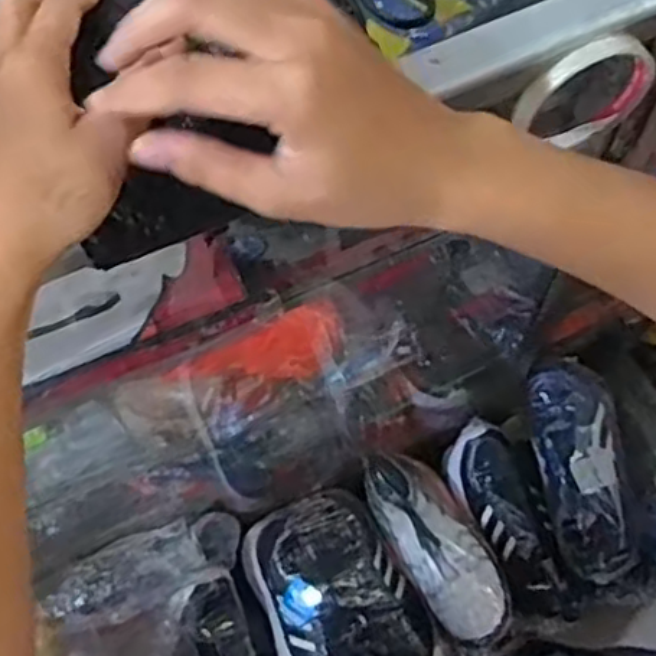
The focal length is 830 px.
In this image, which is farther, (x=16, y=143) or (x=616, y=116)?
(x=616, y=116)

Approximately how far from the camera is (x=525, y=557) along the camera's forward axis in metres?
1.092

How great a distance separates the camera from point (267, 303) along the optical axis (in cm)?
60.2

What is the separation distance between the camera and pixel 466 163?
311 millimetres

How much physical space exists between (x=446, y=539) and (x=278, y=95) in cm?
87.9

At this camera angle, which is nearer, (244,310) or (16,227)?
(16,227)

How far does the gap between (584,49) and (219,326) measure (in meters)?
0.305

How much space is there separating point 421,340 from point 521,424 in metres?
0.186

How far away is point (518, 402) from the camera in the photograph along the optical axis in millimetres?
1164

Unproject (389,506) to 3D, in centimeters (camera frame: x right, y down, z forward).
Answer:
(8.0, 22.7, 106.6)

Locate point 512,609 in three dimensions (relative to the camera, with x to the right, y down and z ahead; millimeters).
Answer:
(238, 360, 1074)

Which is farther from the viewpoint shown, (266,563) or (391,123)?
(266,563)

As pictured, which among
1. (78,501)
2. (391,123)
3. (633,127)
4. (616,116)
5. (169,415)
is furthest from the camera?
(78,501)

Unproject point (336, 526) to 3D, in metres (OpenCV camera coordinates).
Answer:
(0.012, 0.261, 1.100)

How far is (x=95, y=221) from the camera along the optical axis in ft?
1.022

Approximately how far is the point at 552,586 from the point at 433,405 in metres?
0.278

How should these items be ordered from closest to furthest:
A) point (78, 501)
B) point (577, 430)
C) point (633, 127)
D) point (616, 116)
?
point (616, 116), point (633, 127), point (78, 501), point (577, 430)

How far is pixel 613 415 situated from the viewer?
110.9 centimetres

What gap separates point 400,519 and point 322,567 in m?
0.117

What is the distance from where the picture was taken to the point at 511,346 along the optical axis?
1141 millimetres

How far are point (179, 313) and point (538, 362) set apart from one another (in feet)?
2.187

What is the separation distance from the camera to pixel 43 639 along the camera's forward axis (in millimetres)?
981

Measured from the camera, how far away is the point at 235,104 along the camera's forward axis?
272 millimetres
